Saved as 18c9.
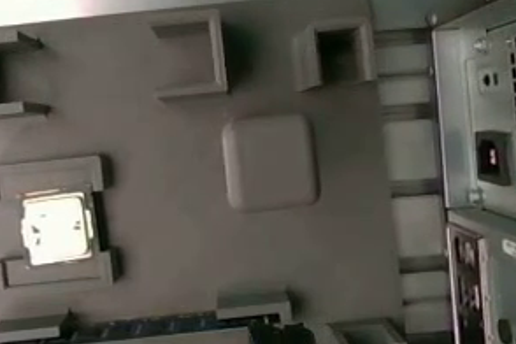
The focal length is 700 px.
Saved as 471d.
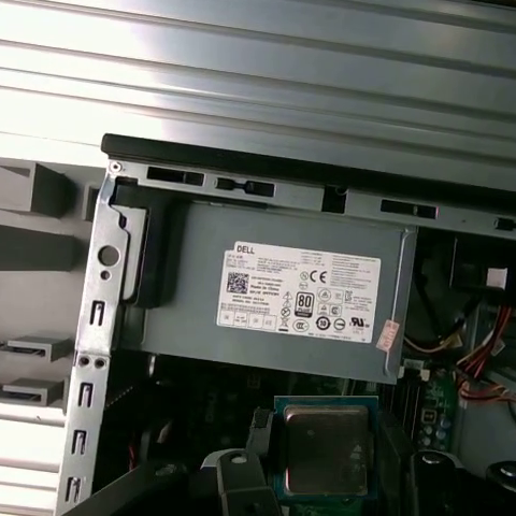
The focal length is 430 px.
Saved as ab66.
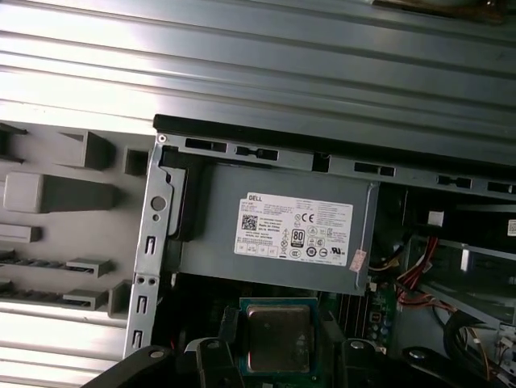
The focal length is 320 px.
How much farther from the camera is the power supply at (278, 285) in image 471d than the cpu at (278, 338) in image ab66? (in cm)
6.2
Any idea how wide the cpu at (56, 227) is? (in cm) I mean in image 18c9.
3.6
